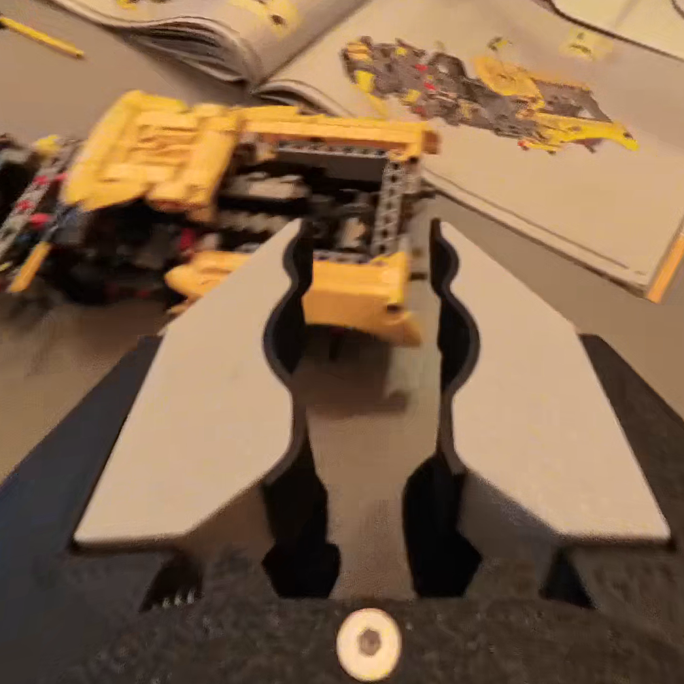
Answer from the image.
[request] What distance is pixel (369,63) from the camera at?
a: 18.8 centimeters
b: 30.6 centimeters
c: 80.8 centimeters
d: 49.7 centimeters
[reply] b
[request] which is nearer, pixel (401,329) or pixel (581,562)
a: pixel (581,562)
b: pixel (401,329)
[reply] a
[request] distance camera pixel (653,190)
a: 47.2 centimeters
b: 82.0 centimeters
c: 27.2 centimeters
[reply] c
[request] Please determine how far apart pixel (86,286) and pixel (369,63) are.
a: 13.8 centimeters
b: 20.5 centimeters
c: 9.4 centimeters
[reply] b
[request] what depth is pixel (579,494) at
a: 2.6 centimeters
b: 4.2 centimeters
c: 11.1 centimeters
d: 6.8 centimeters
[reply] d
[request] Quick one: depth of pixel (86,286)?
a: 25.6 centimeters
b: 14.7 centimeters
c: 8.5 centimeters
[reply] a
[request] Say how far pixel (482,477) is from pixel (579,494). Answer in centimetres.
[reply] 1.2 centimeters.
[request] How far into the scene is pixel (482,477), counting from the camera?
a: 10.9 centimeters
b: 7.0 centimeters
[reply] b
